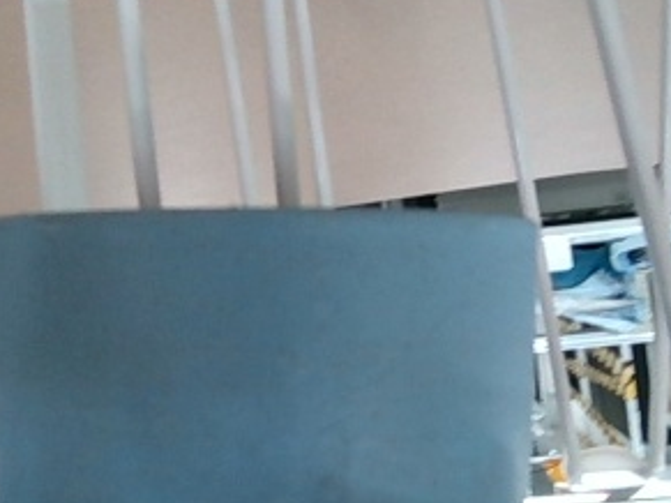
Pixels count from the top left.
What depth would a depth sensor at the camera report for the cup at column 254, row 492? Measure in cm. 8.6 centimetres.
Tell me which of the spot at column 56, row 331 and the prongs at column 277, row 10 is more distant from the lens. The prongs at column 277, row 10.
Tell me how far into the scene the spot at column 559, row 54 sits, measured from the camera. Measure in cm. 40.5 centimetres.
